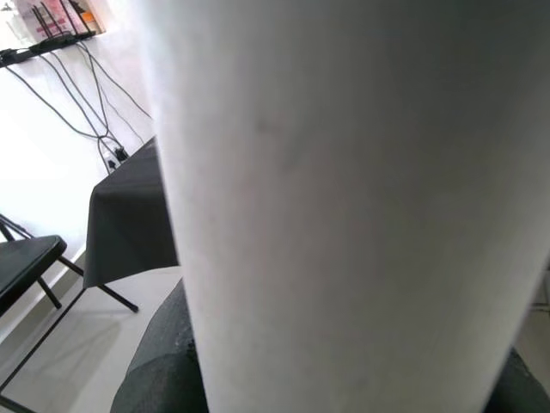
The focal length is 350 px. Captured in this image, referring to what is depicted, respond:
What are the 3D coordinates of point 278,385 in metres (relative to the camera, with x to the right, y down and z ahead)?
(0.000, 0.034, 0.065)

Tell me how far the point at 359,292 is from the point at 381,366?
1.5 centimetres

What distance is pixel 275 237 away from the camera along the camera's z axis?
61 mm

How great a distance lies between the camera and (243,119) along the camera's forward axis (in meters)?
0.060

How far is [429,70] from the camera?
55mm

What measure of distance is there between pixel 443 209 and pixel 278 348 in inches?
1.49

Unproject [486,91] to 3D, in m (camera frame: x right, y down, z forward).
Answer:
(0.034, -0.018, 0.056)

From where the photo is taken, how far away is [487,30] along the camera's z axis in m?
0.054

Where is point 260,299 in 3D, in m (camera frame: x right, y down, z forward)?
(-0.003, 0.018, 0.063)

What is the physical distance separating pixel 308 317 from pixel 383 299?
0.54 inches

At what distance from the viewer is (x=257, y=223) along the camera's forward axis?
0.202ft

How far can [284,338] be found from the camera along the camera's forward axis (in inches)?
2.50

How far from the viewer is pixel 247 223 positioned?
0.203 feet

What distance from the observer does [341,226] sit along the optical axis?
0.196ft

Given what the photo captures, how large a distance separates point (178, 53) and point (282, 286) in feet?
0.146

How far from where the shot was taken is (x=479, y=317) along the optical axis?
6.2cm
